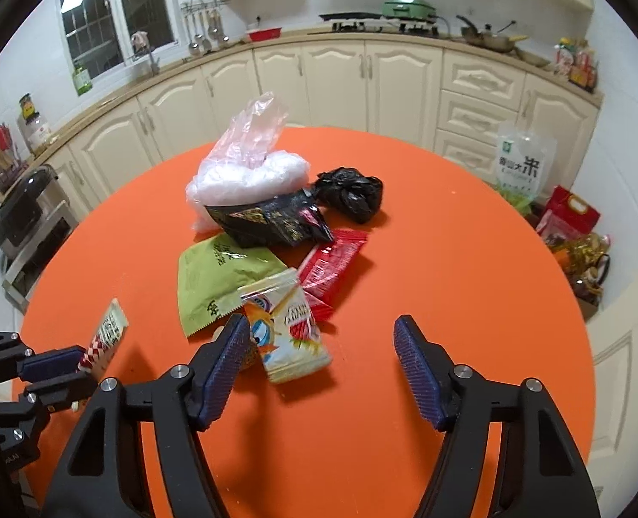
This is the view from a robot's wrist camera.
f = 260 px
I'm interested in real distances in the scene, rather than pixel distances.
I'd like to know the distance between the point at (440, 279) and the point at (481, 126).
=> 129 cm
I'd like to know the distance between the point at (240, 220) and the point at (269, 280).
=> 5 cm
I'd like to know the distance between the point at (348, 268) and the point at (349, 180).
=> 7 cm
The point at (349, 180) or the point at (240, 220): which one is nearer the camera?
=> the point at (240, 220)
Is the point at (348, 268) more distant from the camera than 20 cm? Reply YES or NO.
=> NO
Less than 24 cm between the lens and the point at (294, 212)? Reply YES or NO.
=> YES
